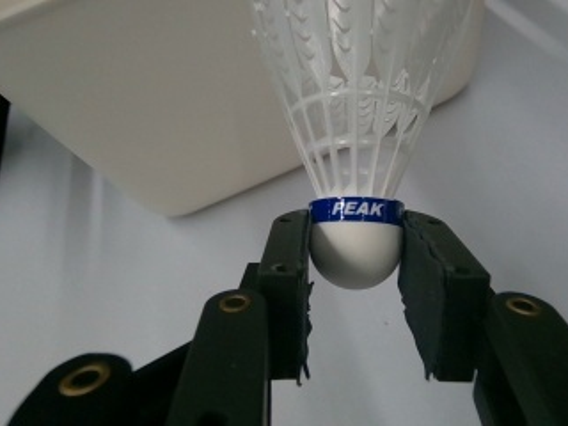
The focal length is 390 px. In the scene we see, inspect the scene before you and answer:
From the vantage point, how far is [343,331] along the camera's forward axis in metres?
0.193

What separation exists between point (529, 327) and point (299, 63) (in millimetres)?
72

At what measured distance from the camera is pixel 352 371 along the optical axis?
18.2cm

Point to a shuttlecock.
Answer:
[359,134]

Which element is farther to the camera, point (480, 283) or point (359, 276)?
point (359, 276)

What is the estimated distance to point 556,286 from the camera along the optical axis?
169 millimetres

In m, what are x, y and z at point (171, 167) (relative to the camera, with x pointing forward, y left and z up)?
(0.219, 0.062, 0.025)

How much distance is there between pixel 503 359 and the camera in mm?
58

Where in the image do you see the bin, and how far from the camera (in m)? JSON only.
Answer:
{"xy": [119, 107], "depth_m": 0.181}

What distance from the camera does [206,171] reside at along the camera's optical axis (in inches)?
8.95

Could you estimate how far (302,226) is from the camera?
9.6cm

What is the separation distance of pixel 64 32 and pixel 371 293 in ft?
0.572

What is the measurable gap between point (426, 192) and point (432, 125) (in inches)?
2.04

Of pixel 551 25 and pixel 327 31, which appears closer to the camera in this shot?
pixel 327 31

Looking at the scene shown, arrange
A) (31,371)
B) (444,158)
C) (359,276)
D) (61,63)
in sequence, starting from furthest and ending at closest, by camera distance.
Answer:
(31,371)
(444,158)
(61,63)
(359,276)

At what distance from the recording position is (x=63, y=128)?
187 millimetres

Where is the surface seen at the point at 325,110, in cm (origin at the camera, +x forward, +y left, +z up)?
(8.9, -1.0, 2.4)

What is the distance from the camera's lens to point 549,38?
0.246m

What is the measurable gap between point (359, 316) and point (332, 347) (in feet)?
0.066
